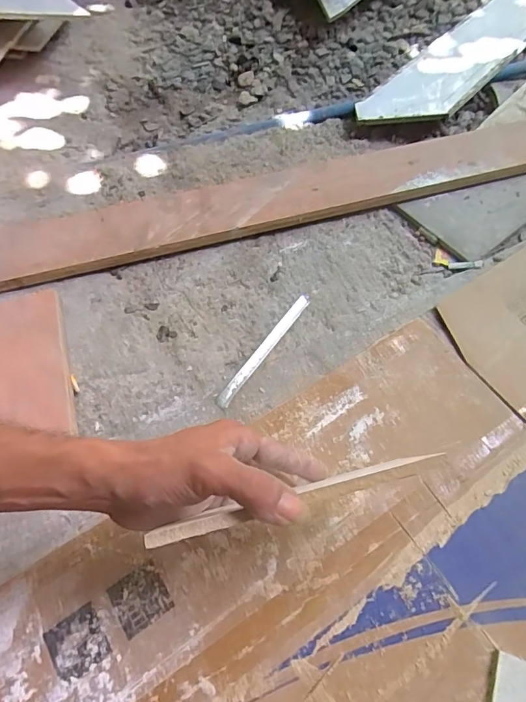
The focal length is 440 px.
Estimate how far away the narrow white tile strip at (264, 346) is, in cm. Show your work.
Edge pixels: (306, 297), (219, 406)
Physical size ≈ 16.8 cm
Size in the image = √((306 - 219)² + (406 - 297)²) = 139 px
Depth = focal length · physical size / size in the image = 440 · 16.8 / 139 = 53.2 cm
